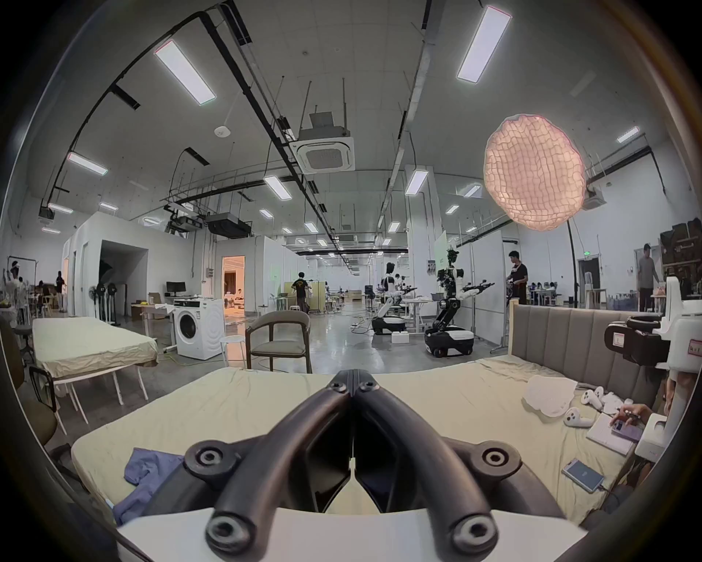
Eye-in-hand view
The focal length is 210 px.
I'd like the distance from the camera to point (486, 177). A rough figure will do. Around 51 in
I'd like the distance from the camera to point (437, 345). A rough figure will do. Around 103 in
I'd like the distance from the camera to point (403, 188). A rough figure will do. Around 277 in
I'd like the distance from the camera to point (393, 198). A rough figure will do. Around 304 in
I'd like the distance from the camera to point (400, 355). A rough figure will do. Around 114 in
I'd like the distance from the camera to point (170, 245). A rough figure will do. Around 221 in
